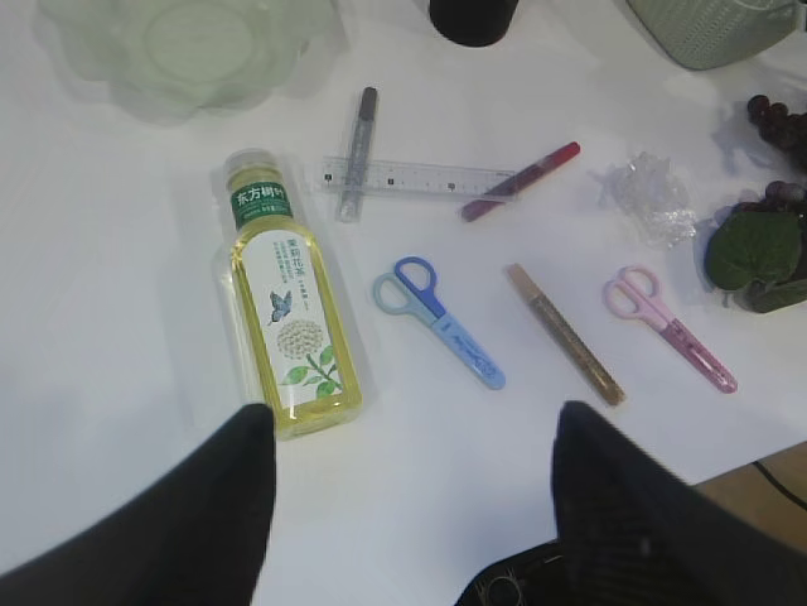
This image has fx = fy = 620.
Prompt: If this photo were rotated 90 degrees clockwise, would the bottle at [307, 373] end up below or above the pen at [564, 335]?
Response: above

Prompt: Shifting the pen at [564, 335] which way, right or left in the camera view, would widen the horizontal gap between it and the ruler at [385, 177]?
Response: right

